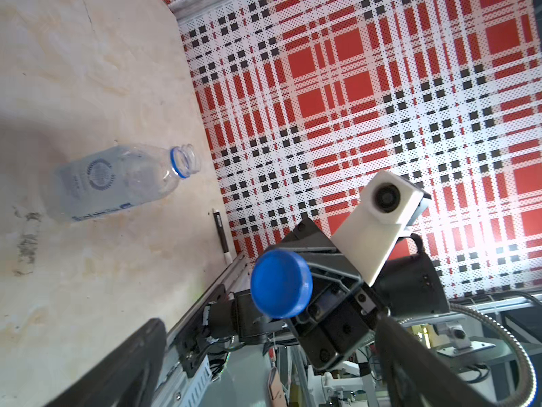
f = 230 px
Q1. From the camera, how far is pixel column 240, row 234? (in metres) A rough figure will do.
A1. 0.76 metres

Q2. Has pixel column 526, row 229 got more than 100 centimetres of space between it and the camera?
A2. No

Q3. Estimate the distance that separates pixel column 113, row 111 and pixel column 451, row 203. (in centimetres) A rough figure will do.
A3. 82 centimetres

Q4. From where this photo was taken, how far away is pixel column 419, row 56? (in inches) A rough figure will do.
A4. 25 inches

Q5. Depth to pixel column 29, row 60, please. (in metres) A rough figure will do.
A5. 0.25 metres

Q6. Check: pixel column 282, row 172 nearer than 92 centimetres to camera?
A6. Yes

